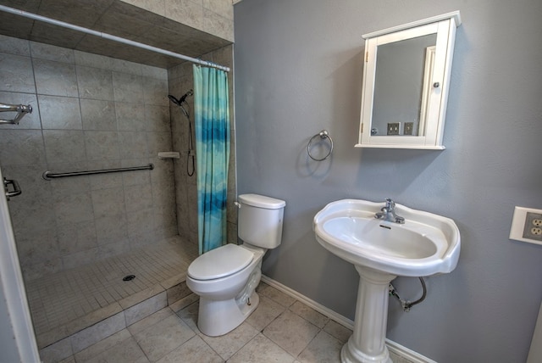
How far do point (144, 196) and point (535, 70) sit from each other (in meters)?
2.99

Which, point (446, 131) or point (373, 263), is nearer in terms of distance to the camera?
point (373, 263)

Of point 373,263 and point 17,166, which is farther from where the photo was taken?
point 17,166

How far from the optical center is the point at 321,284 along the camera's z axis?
1.75 metres

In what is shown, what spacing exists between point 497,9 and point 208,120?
1709 millimetres

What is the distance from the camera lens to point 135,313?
169 cm

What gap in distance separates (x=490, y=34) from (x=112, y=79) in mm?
2755

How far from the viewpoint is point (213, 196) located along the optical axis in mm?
2043

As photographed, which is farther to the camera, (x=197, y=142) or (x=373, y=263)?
(x=197, y=142)

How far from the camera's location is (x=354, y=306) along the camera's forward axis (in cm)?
159

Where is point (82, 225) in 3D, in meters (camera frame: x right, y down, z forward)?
(-1.74, 0.40, 2.21)

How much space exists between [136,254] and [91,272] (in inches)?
16.1

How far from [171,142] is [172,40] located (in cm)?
115

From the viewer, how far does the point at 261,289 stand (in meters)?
2.05

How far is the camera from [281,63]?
171 cm

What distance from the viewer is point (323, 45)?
4.93 ft

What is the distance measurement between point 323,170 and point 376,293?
2.56ft

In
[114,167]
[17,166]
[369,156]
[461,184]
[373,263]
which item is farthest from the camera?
[114,167]

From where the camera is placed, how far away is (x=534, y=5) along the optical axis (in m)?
0.94

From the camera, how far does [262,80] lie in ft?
6.07

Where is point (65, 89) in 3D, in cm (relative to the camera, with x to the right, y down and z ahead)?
(-173, -77, 201)

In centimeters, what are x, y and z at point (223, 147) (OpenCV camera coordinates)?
(-40, -28, 202)

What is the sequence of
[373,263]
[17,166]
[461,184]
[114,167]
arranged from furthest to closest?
1. [114,167]
2. [17,166]
3. [461,184]
4. [373,263]
